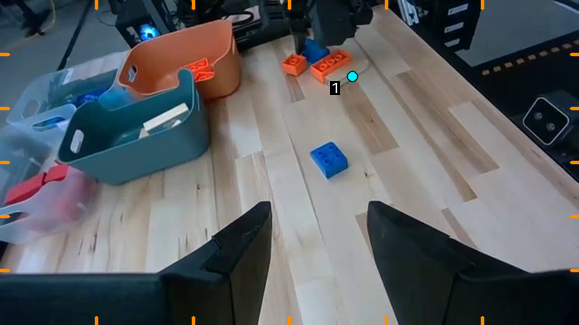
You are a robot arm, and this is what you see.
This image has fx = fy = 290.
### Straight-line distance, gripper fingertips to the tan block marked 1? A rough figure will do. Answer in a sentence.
The fingertips are 43cm from the tan block marked 1.

